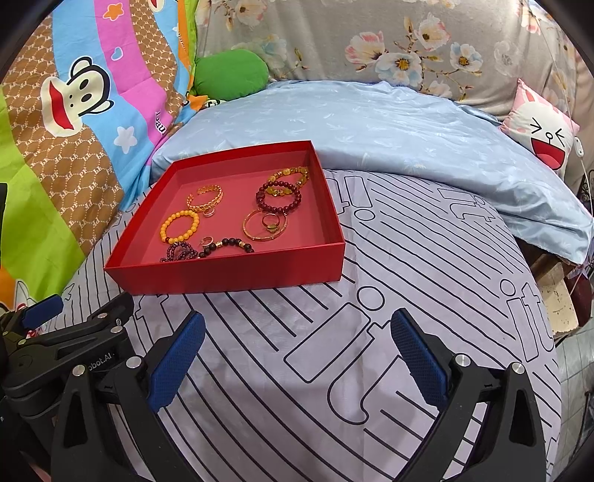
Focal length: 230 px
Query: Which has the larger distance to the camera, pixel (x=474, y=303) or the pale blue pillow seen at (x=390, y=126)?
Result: The pale blue pillow seen at (x=390, y=126)
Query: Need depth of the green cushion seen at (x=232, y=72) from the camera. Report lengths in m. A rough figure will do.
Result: ~0.72 m
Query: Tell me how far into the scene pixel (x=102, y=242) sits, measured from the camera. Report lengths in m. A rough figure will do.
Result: ~0.28 m
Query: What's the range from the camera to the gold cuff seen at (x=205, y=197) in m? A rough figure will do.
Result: ~0.33 m
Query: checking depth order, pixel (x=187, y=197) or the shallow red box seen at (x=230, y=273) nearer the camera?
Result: The shallow red box seen at (x=230, y=273)
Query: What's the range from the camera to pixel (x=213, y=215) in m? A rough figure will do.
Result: ~0.29 m
